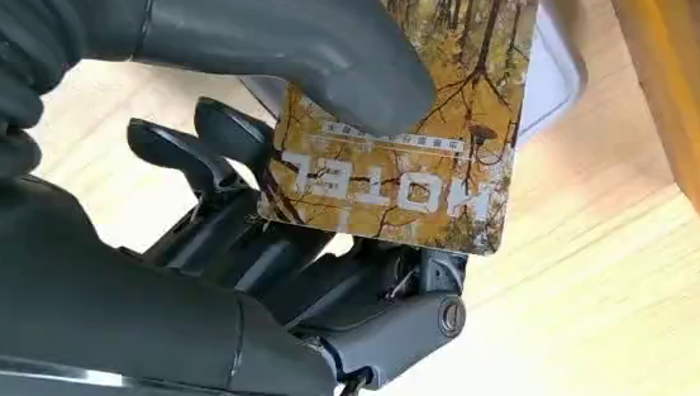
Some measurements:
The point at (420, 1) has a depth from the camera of 0.124 m.
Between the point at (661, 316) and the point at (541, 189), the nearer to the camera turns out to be the point at (541, 189).
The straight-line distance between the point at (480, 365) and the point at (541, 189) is 0.123 m.
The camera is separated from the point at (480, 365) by 0.310 m.
